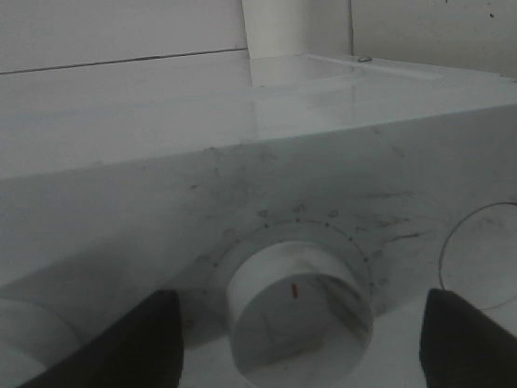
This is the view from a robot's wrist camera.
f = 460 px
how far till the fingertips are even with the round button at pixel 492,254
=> Around 23 millimeters forward.
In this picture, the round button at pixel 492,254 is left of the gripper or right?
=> Right.
